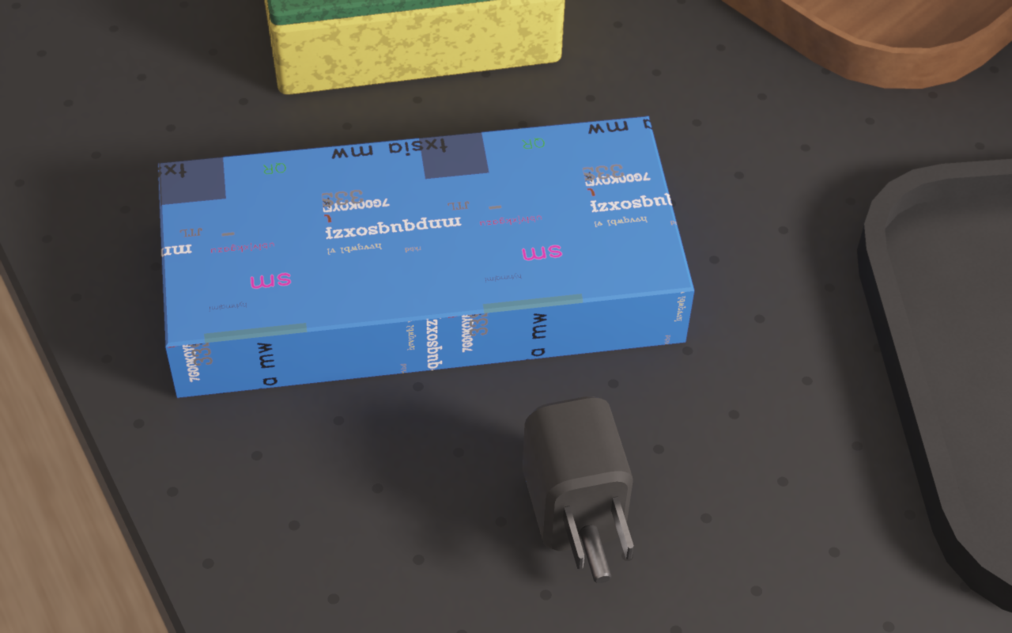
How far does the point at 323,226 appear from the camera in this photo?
1.665 feet

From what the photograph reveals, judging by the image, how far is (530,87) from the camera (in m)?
0.577

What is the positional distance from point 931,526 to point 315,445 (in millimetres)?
169

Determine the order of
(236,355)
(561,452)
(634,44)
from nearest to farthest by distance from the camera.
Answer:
(561,452) → (236,355) → (634,44)

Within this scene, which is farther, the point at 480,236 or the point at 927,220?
the point at 927,220

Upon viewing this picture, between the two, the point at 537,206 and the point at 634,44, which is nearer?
the point at 537,206

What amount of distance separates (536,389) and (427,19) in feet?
0.416

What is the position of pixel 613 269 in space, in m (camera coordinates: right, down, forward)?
(0.030, -0.013, 0.500)

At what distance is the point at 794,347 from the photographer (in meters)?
0.518

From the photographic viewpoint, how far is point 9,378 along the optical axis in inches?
51.13

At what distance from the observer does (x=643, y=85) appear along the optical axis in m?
0.578

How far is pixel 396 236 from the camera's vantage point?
50.6cm

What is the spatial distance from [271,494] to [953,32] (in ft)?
0.902

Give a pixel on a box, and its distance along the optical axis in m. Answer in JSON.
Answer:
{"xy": [418, 255], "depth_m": 0.502}

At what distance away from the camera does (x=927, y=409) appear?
1.610 ft

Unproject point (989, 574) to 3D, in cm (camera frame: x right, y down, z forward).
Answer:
(12.4, 6.6, 46.2)

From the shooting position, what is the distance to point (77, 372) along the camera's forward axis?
50.8cm

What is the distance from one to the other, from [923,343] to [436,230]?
0.144 metres
